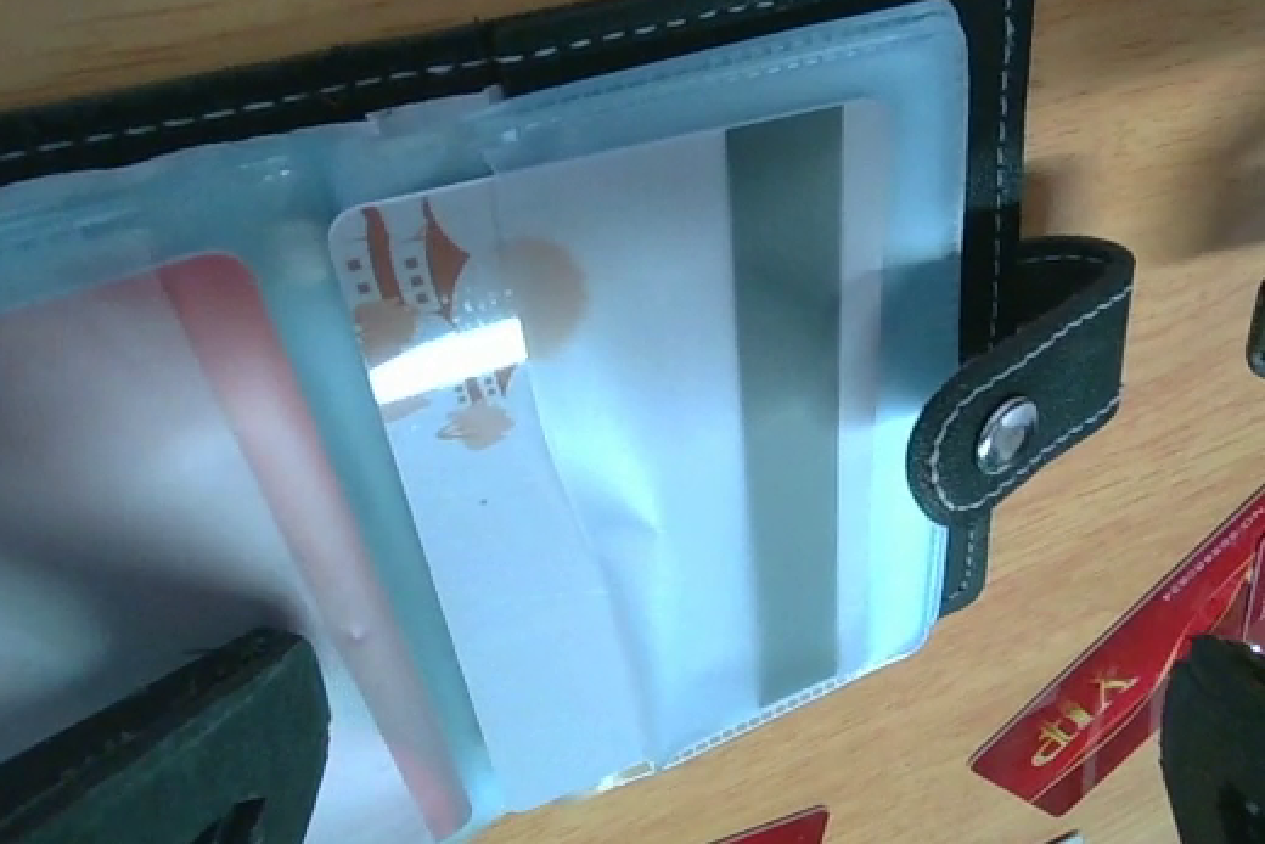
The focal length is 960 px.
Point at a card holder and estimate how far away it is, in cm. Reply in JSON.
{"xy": [341, 224], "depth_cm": 7.9}
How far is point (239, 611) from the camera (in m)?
0.090
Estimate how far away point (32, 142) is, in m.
0.072
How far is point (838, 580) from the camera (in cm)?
12.6
